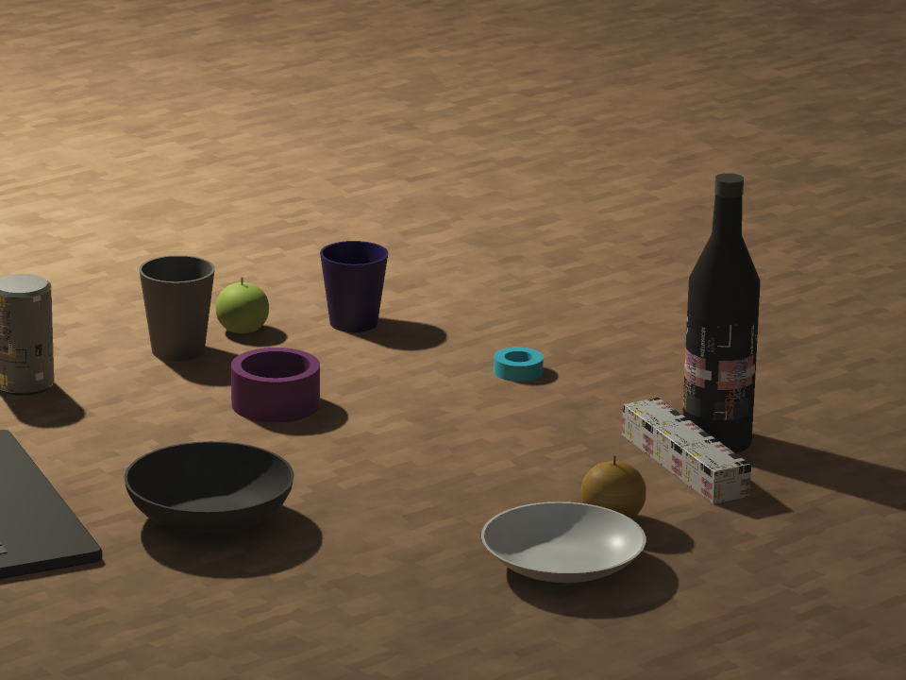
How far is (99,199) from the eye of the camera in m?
4.396

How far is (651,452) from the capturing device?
368.0 cm

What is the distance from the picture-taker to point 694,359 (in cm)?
366.8

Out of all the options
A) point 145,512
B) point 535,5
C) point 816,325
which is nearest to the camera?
point 145,512

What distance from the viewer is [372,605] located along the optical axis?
10.991 ft

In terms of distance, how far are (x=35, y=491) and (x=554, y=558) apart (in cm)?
54.7

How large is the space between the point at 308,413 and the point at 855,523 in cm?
62.6

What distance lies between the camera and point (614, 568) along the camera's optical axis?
11.059ft

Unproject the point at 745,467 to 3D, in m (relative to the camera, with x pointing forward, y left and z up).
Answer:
(3.578, -0.303, -0.133)

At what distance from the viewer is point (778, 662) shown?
3.254m

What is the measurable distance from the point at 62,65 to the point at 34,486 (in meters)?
1.453

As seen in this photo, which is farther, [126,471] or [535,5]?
[535,5]

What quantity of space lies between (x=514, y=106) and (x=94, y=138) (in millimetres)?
588

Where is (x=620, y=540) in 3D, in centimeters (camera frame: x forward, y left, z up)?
(346.0, -16.8, -20.1)

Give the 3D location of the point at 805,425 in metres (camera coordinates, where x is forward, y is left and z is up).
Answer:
(3.769, -0.386, -0.093)

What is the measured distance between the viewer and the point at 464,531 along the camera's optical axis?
11.510 ft

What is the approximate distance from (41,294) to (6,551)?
440 mm

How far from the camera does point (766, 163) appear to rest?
14.970ft

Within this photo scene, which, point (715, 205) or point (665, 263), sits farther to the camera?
point (665, 263)

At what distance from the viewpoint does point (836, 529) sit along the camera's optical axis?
11.568 feet

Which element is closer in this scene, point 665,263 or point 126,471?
point 126,471

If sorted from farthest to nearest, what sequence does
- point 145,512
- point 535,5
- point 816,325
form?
point 535,5
point 816,325
point 145,512

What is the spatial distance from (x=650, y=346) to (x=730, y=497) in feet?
1.389
